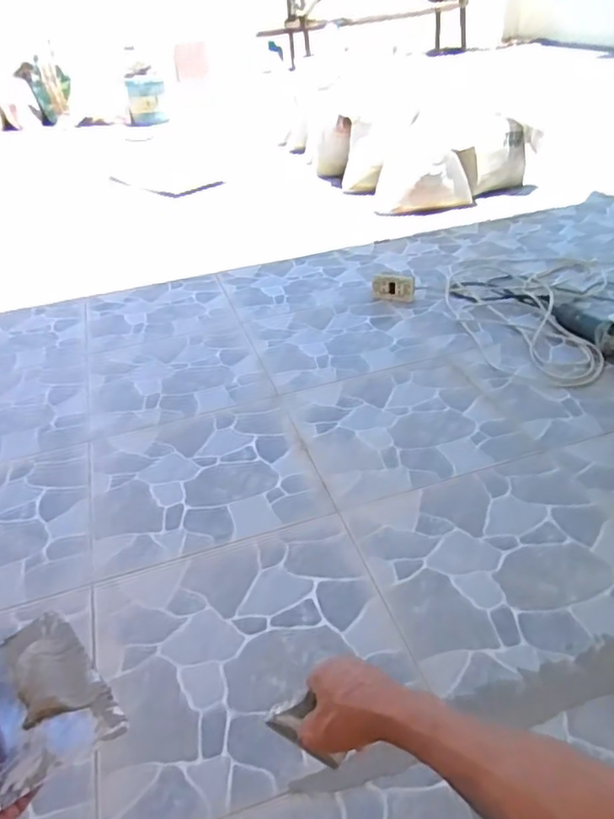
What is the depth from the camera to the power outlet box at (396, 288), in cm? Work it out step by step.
Opposite edges: (372, 285), (415, 290)
Actual size across the view ~ 12.1 cm
Size in pixels = sqrt((415 - 372)**2 + (290 - 285)**2) = 43 px
Focal length ~ 630 px
Distance = focal length * actual size / size in pixels = 630 * 12.1 / 43 = 177.3 cm
